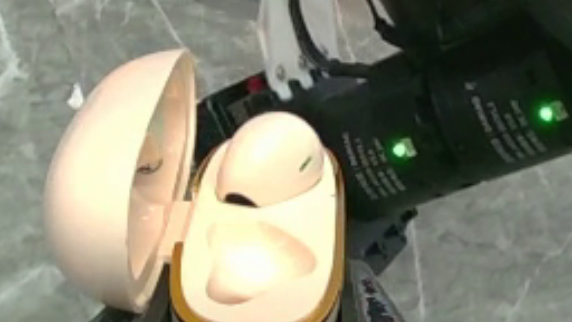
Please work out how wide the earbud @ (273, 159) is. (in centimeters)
1.5 cm
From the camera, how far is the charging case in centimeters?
10.8 cm
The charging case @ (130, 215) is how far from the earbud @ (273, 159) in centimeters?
2.8 cm
